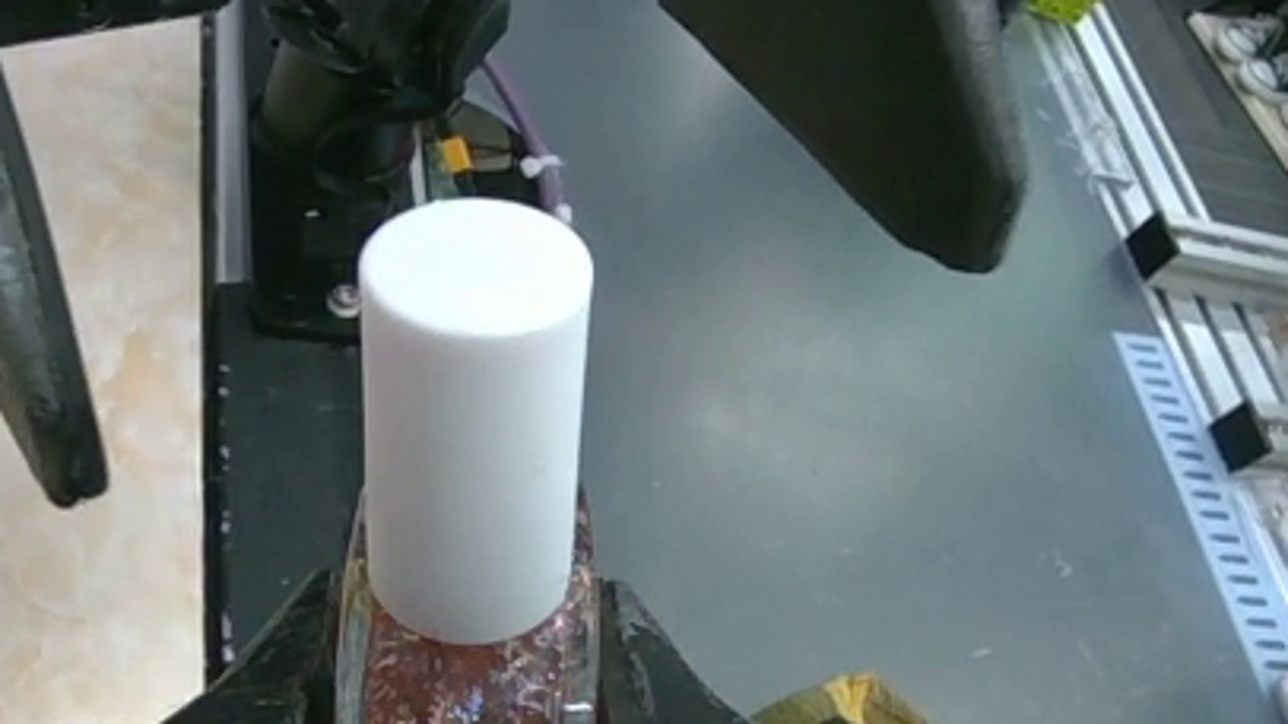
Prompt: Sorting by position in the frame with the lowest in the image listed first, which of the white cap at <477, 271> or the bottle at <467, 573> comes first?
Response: the bottle

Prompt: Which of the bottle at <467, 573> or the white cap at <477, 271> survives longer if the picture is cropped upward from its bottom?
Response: the white cap

